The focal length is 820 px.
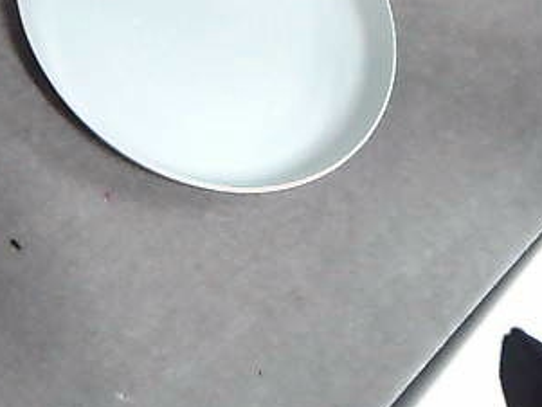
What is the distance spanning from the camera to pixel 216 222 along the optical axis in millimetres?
359

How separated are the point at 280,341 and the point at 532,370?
24.6cm

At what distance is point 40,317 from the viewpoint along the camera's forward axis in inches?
12.40

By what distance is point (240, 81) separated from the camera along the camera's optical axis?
0.384 metres

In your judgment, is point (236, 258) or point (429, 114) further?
point (429, 114)

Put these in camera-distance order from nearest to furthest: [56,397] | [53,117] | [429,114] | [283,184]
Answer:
1. [56,397]
2. [53,117]
3. [283,184]
4. [429,114]

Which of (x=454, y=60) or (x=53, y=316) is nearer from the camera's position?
(x=53, y=316)

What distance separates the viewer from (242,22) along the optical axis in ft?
1.294

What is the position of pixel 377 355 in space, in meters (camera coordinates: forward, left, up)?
(0.373, -0.047, -0.068)

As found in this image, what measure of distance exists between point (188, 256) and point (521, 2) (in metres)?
0.267

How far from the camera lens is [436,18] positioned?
0.454 metres

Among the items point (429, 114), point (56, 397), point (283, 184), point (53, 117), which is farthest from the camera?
point (429, 114)

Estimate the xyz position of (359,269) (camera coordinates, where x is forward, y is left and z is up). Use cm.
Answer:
(38.3, -4.0, -3.0)

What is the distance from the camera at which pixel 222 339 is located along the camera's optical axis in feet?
1.129

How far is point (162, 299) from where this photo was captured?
0.338 m

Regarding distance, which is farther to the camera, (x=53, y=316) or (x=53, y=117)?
(x=53, y=117)

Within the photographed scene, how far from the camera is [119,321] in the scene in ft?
1.076

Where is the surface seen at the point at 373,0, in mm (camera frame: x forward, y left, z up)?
(418, -53, 104)

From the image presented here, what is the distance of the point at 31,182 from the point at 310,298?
5.17 inches

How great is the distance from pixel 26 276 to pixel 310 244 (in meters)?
0.128

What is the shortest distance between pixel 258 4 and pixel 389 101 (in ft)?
0.275

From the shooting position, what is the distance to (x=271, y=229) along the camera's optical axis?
1.213ft

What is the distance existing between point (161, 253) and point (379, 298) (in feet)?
0.346
